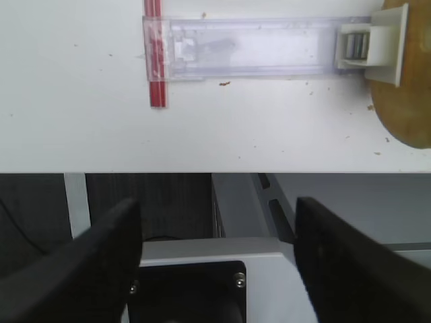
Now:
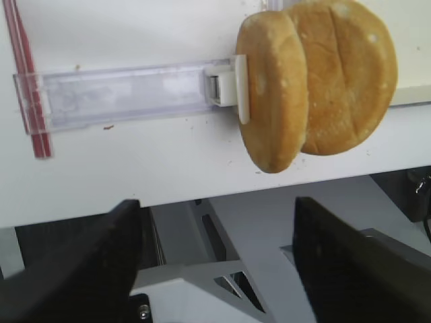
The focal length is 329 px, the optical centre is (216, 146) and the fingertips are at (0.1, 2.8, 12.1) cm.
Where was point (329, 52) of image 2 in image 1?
out of view
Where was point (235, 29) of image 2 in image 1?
out of view
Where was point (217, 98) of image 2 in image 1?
[354, 58]
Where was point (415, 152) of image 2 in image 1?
out of view
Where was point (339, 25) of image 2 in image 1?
out of view
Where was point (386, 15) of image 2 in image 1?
out of view
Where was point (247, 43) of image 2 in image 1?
out of view
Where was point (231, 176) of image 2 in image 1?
[346, 154]
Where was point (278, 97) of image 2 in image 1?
out of view
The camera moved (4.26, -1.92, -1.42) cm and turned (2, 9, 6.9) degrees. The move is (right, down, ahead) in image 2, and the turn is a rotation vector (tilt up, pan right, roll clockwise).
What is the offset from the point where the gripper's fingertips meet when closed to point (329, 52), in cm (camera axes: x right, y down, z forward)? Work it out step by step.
Same point in image 1: out of view, so can't triangulate
Depth by eye ≈ 18.0 cm
Right of the camera = (x - centre x) · depth / focal length = (329 - 216) · 18.0 / 329 = 6.2 cm
Down from the camera = (y - centre y) · depth / focal length = (52 - 146) · 18.0 / 329 = -5.1 cm
From the fingertips = (right, down, depth) - fingertips = (6.2, -5.1, 18.0) - (0.1, 2.8, 12.1) = (6.1, -7.9, 5.9) cm
Between the fingers? no
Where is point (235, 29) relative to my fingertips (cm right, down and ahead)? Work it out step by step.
Same point in image 1: out of view, so can't triangulate
Depth by eye ≈ 23.2 cm
Right of the camera = (x - centre x) · depth / focal length = (235 - 216) · 23.2 / 329 = 1.3 cm
Down from the camera = (y - centre y) · depth / focal length = (29 - 146) · 23.2 / 329 = -8.3 cm
From the fingertips = (right, down, depth) - fingertips = (1.3, -8.3, 23.2) - (0.1, 2.8, 12.1) = (1.2, -11.1, 11.1) cm
Between the fingers? no
